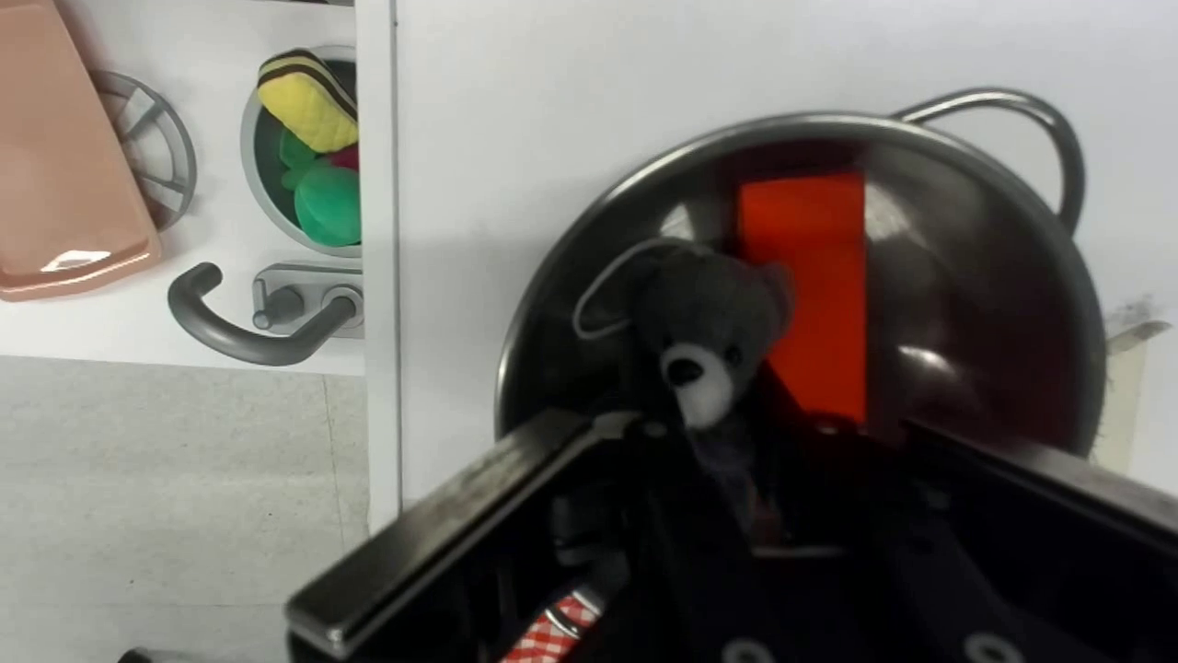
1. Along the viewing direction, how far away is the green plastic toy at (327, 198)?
Maybe 53.9 centimetres.
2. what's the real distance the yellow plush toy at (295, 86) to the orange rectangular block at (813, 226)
Approximately 45.3 centimetres.
